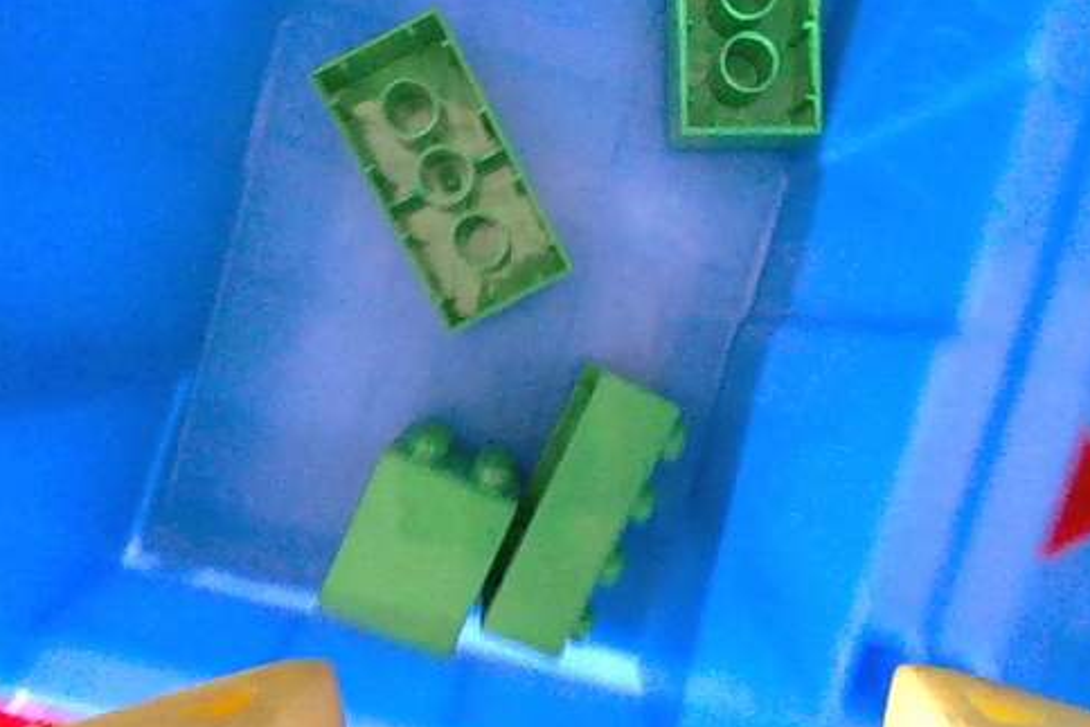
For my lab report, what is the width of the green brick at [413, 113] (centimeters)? about 3.1 cm
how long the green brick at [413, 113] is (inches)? about 2.5 in
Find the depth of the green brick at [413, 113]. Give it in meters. about 0.195 m
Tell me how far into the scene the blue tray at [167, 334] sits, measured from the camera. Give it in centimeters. about 19.4 cm
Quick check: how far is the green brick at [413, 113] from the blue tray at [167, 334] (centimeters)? about 7.3 cm
